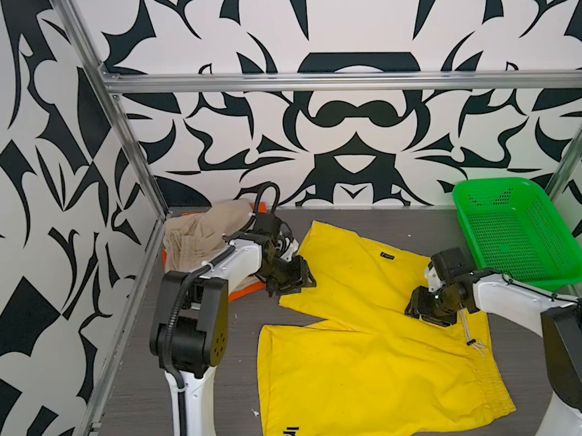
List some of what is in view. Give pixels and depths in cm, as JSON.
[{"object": "aluminium frame crossbar", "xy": [275, 80], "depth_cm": 96.4}]
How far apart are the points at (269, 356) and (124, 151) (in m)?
0.678
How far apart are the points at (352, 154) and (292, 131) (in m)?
0.180
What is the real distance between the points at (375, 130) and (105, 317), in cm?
84.4
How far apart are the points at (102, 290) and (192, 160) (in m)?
0.424
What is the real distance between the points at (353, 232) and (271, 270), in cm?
36.7
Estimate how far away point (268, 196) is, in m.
1.254
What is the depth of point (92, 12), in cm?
85.6
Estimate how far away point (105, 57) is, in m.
0.927
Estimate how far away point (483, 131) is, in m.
1.093
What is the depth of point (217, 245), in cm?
107.6
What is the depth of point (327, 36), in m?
0.900
